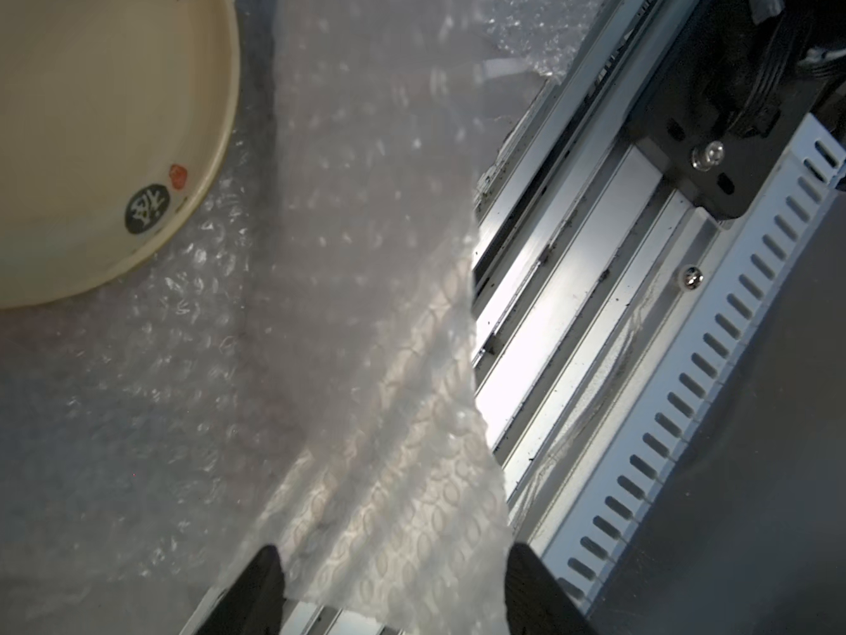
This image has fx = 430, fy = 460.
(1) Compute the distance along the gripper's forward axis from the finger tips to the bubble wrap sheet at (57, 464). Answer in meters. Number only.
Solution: 0.052
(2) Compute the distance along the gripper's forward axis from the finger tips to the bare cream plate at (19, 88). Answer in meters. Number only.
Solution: 0.095
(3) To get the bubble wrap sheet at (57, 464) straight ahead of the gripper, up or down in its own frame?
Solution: down
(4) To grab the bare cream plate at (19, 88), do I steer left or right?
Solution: left
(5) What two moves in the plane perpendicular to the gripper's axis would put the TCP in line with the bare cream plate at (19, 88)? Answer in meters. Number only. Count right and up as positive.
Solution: (-0.123, 0.090)
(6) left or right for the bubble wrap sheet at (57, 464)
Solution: left
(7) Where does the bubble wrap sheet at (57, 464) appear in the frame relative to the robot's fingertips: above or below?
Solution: above
